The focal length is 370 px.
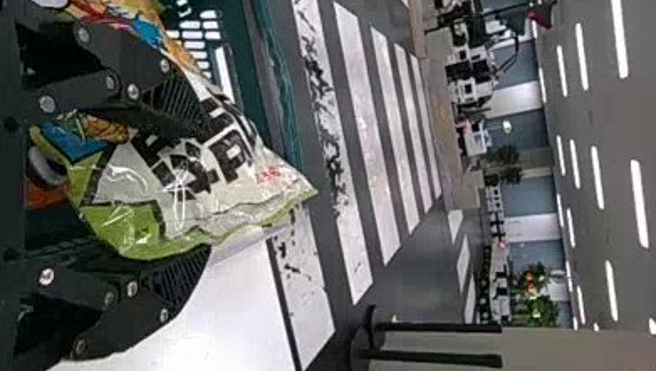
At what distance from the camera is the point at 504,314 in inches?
330.43

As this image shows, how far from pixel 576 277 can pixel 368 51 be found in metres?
10.659

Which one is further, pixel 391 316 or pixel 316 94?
pixel 391 316

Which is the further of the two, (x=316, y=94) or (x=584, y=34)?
(x=584, y=34)

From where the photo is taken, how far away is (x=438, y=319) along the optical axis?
4709 mm

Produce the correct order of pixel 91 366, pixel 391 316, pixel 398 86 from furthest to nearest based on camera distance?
pixel 398 86 > pixel 391 316 > pixel 91 366

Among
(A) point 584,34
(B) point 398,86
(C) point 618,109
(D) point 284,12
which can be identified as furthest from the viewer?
(A) point 584,34

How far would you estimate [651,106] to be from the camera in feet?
13.834

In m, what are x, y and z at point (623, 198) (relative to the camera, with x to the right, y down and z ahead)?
(4.717, 0.215, 5.739)

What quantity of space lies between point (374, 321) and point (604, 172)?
6.232 metres

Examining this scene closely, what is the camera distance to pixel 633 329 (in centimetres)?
603.4

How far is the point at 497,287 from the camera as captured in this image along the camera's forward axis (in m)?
8.863

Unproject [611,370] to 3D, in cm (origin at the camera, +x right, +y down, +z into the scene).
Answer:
(163.1, 106.4, 205.8)

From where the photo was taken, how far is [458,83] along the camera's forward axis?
8.255 meters

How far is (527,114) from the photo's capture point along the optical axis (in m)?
12.343

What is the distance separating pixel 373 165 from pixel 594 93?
18.316 feet

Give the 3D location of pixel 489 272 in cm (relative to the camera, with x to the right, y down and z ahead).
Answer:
(419.9, 228.0, 941.2)

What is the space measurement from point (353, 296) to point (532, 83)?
1250.0 cm

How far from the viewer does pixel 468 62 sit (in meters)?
8.191

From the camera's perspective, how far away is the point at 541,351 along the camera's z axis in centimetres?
233.8

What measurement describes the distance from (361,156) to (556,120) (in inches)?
402.83

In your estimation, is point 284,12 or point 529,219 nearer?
point 284,12

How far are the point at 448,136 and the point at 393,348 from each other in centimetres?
493.9
